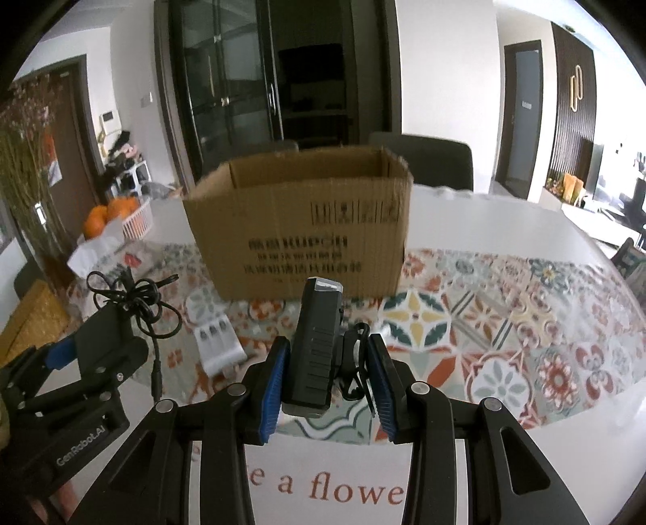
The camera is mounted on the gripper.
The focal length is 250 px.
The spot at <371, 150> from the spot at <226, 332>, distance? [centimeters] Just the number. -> 30.6
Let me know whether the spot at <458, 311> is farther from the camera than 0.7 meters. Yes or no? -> no
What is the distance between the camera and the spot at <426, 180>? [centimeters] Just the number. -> 71.2
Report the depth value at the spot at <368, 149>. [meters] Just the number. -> 0.317
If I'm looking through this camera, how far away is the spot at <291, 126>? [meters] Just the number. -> 2.359
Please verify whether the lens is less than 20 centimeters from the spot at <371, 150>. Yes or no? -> no
